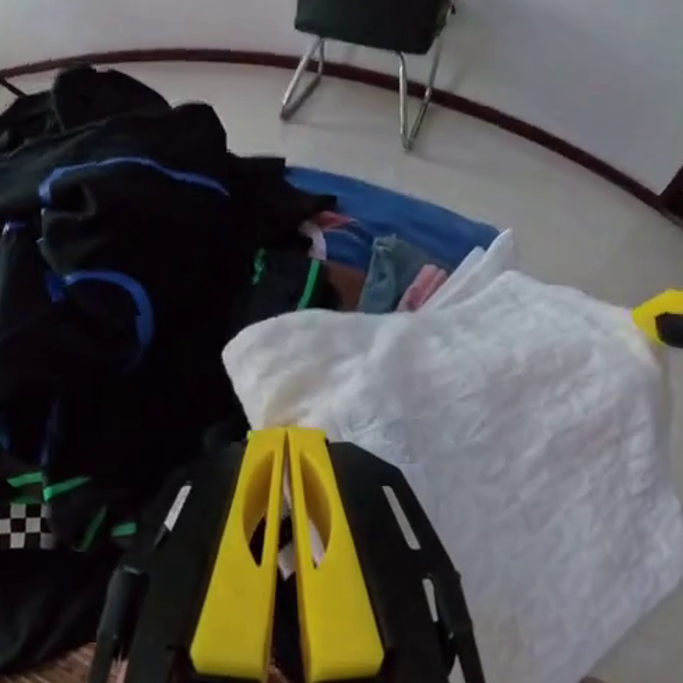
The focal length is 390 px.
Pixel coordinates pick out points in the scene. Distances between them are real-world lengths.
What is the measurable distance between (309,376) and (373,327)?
0.06 meters

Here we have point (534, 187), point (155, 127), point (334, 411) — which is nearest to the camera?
point (334, 411)

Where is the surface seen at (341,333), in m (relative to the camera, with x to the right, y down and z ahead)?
(0.000, -0.005, 0.231)

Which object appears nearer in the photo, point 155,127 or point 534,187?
point 155,127

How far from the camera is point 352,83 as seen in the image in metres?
2.19

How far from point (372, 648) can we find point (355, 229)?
494mm

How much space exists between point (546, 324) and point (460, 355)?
0.337 feet

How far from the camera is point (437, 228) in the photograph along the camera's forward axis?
0.53 meters

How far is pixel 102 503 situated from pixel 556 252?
1.93 metres

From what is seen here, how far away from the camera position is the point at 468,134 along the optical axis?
205.6cm

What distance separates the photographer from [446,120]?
209.7 cm

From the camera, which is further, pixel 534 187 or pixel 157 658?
pixel 534 187

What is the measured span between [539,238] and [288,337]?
1831 millimetres

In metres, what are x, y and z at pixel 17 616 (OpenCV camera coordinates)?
(-0.308, 0.249, 0.227)

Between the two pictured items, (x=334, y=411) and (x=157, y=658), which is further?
(x=334, y=411)

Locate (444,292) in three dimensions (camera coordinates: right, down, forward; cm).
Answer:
(10.3, -5.1, 39.5)

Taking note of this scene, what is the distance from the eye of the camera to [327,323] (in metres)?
0.23

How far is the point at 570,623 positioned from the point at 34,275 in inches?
18.98

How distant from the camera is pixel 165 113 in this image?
39.0cm

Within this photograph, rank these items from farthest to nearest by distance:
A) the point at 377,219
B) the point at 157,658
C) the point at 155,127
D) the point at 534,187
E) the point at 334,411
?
the point at 534,187, the point at 377,219, the point at 155,127, the point at 334,411, the point at 157,658

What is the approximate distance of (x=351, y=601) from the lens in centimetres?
6.4

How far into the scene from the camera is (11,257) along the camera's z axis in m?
0.27

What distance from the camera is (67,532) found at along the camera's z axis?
0.805ft
